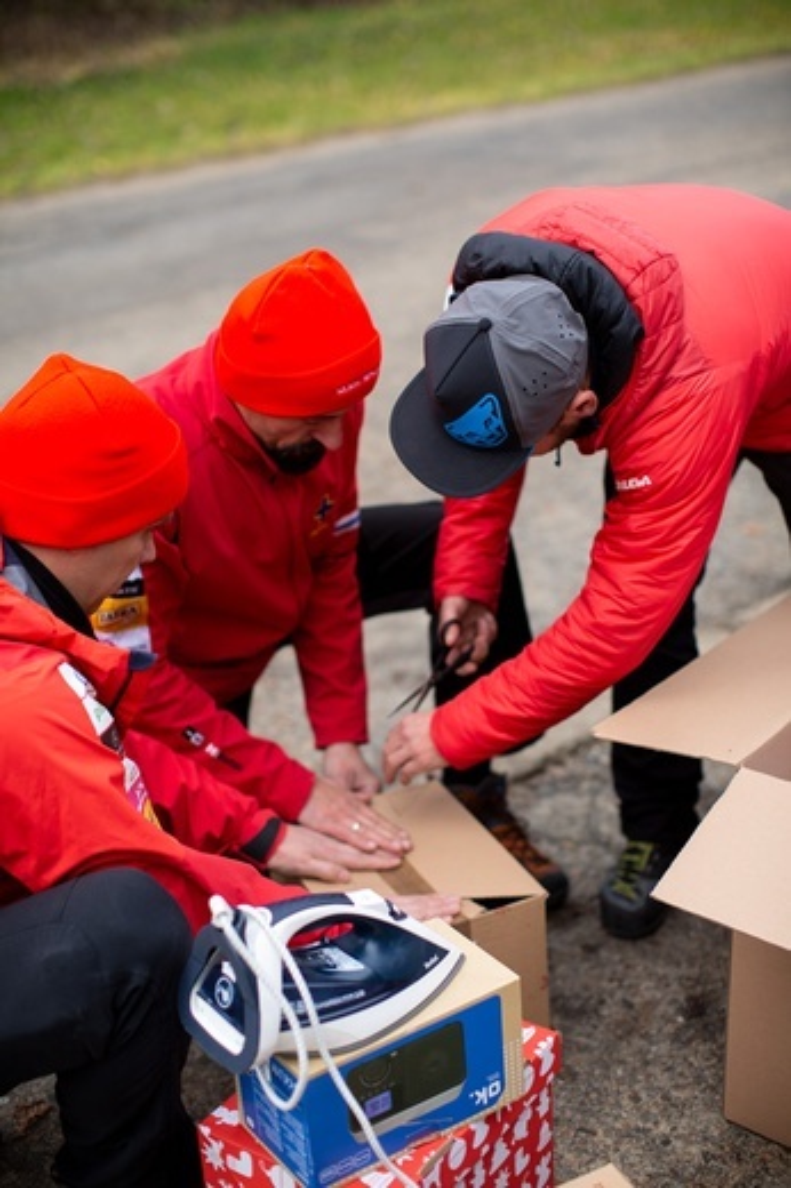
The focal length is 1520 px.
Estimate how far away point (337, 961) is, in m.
1.959
